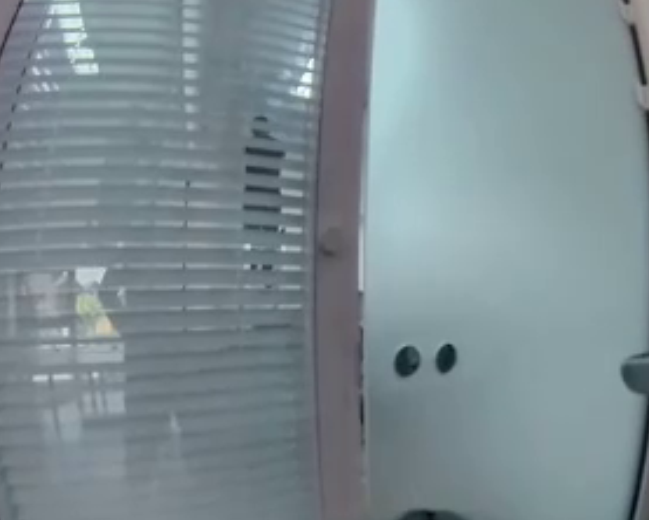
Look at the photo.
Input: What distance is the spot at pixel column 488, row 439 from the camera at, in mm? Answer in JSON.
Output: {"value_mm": 445}
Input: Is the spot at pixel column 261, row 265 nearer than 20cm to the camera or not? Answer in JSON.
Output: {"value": false}
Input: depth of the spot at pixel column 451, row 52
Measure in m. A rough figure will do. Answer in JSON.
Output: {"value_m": 0.50}
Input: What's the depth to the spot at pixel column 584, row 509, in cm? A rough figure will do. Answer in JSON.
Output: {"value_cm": 51}
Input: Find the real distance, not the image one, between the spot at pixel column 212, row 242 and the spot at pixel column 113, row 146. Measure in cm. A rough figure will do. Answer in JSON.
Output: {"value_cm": 14}
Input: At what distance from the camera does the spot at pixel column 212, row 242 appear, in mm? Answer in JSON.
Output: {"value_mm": 368}
